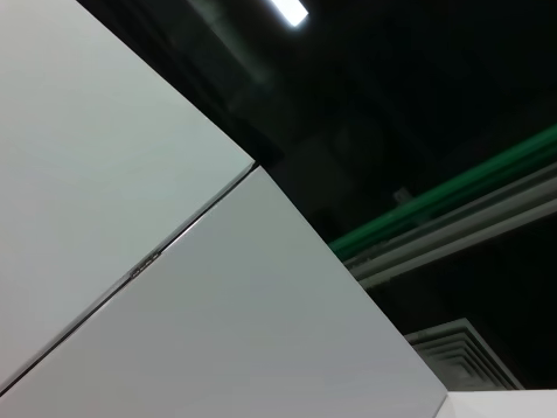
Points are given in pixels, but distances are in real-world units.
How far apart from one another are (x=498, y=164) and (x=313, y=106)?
1025 millimetres

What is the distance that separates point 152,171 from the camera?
2.790 feet

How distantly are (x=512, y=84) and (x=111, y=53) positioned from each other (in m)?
1.972

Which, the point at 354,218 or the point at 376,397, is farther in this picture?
the point at 354,218

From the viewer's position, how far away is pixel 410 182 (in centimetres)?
311.8

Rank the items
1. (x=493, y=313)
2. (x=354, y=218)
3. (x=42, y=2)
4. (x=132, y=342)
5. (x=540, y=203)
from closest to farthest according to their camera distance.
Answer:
(x=132, y=342) < (x=42, y=2) < (x=540, y=203) < (x=493, y=313) < (x=354, y=218)

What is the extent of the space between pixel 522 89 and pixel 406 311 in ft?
3.508

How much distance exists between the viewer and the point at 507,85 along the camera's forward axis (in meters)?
2.573

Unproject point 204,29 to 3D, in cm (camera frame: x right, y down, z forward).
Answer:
(-35.0, -85.5, 333.9)

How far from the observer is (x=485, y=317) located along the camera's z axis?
109.45 inches

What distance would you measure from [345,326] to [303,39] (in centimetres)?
232.8

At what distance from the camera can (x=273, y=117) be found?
342.0cm

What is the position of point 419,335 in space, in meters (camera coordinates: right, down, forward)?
(0.604, 0.541, 3.080)

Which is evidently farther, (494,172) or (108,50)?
(494,172)

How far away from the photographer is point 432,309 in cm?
297.4

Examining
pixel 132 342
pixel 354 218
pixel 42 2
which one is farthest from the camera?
pixel 354 218

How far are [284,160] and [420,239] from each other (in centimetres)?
104.8

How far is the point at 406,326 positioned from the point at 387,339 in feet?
7.435

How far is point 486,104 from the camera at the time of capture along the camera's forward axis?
105.15 inches

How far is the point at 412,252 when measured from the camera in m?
2.775

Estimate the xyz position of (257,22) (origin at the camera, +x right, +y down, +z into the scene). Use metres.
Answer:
(-0.094, -0.833, 3.136)

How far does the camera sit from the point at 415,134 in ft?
9.733

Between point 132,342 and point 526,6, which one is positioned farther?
point 526,6
